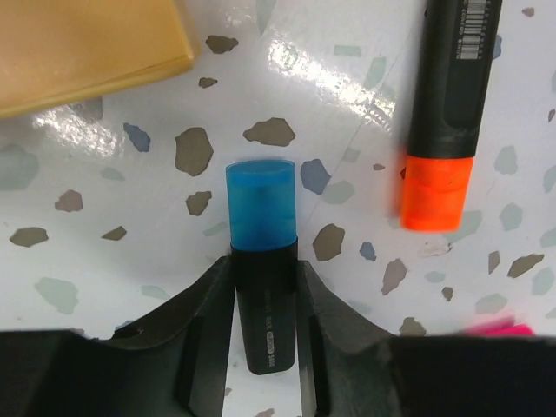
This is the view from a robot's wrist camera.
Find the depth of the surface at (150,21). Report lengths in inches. 4 inches
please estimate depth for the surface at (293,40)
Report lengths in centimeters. 12 centimeters
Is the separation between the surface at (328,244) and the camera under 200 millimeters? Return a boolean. true
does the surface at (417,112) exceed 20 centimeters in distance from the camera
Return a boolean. false
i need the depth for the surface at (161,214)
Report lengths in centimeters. 14 centimeters
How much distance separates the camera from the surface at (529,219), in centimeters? 17 centimeters
